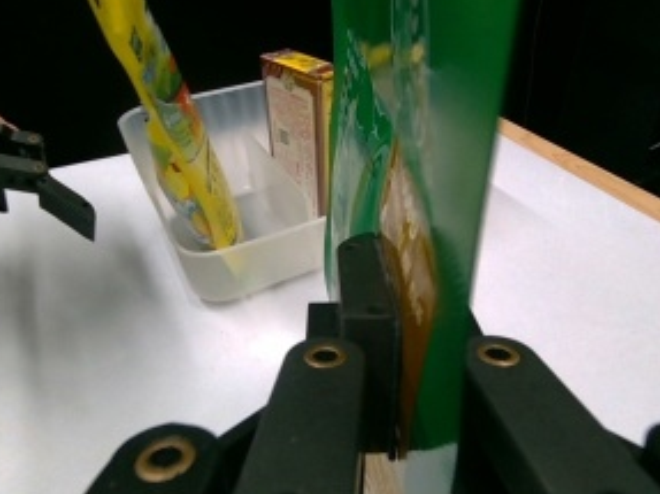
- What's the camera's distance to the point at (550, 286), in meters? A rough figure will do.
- 0.33 m or so.
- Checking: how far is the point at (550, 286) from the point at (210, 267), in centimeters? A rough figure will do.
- 22 cm or so.
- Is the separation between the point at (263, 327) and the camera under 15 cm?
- no
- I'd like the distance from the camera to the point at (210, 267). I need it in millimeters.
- 300 mm.
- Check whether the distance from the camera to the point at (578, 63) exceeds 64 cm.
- yes
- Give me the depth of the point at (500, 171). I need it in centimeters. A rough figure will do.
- That's 45 cm.
